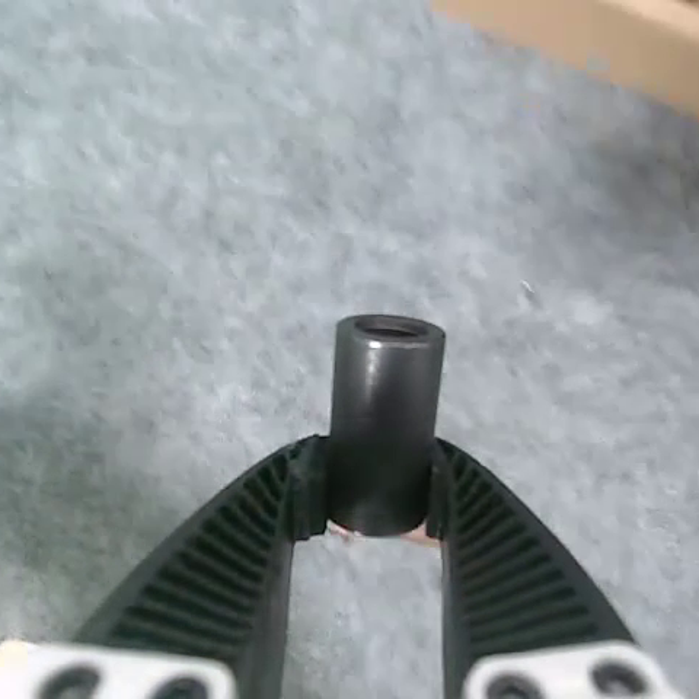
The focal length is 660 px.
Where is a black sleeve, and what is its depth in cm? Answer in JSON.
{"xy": [388, 409], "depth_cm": 11.7}
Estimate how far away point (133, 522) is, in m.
0.259
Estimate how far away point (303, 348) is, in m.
0.240
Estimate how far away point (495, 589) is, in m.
0.092
